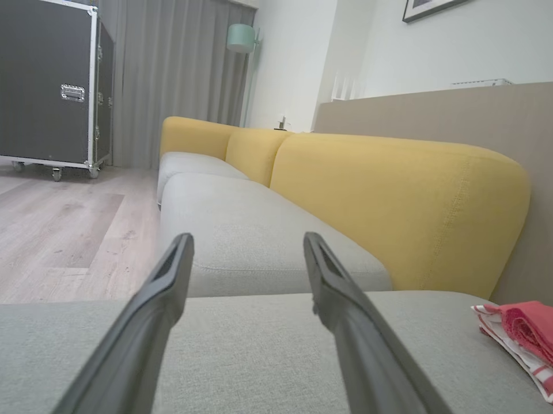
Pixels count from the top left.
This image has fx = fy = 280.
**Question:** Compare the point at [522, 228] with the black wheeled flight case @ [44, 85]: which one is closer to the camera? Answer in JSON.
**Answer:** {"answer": "point at [522, 228]"}

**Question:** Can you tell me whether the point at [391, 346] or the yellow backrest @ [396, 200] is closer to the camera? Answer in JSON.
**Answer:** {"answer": "point at [391, 346]"}

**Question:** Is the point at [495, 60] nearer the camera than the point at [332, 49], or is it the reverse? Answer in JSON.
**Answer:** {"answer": "point at [495, 60]"}

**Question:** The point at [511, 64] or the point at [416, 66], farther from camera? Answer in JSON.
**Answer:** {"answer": "point at [416, 66]"}

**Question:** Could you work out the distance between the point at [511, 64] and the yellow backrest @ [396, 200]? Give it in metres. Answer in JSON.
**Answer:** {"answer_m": 0.84}

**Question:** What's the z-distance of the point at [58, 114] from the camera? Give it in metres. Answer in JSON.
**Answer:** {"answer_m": 1.94}

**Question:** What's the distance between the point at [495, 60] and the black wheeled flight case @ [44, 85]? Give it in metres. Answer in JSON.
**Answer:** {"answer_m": 2.65}

